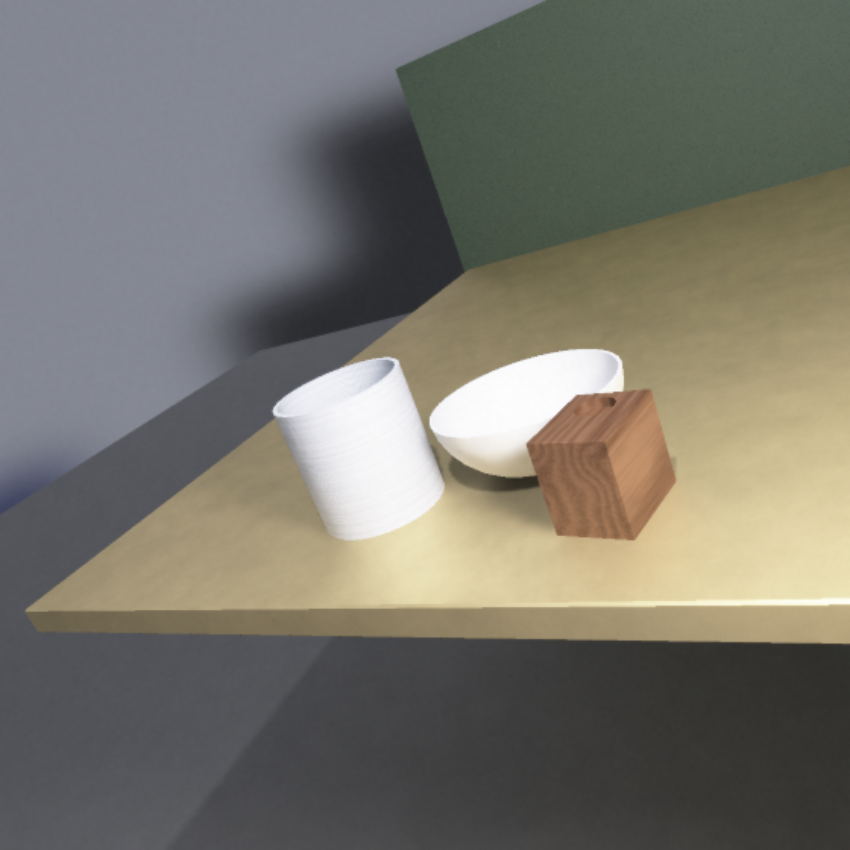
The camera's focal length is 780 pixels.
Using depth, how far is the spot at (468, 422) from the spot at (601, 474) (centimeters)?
24cm.

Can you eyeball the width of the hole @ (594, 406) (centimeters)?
3cm.

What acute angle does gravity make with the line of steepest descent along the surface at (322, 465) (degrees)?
0°.

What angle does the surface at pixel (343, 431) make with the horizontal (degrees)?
90°.

